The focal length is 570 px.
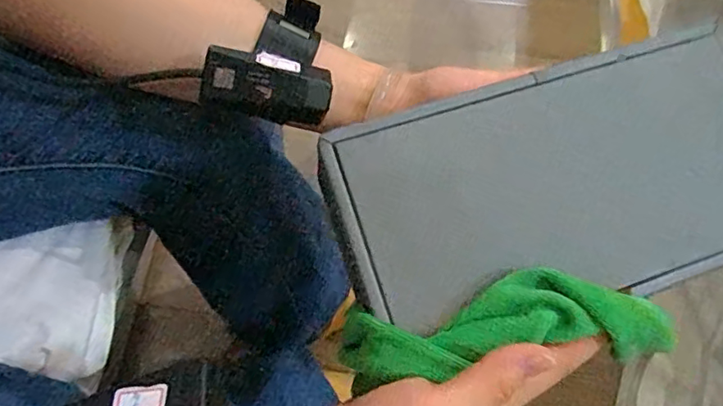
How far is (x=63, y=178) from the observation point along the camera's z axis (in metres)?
0.382

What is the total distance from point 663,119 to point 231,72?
0.773 feet

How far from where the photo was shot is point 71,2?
32.4 cm

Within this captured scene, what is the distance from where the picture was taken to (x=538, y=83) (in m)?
0.296

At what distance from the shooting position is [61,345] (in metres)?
0.399

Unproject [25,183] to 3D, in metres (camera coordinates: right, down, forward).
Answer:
(-0.216, -0.013, 0.380)

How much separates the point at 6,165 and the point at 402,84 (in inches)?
9.98

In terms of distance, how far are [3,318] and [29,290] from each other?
0.023 metres

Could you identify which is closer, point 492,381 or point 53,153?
point 492,381

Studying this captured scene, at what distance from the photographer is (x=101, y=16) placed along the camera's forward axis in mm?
332

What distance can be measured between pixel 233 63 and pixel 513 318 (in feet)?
0.635

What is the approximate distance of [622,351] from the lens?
252 millimetres

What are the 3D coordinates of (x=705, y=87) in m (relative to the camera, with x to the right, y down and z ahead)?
(0.190, -0.064, 0.303)

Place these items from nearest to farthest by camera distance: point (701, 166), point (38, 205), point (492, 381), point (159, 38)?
point (492, 381)
point (701, 166)
point (159, 38)
point (38, 205)

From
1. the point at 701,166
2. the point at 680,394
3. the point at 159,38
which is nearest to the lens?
the point at 701,166

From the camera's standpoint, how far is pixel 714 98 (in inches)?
11.89

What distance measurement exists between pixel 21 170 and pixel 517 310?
31.6 centimetres

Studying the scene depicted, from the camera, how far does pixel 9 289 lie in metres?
0.399

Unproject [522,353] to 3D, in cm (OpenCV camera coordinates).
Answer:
(6.6, 6.1, 23.4)

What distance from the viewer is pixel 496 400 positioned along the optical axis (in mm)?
230

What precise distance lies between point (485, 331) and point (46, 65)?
296mm

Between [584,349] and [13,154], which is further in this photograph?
[13,154]

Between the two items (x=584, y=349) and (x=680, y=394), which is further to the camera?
(x=680, y=394)
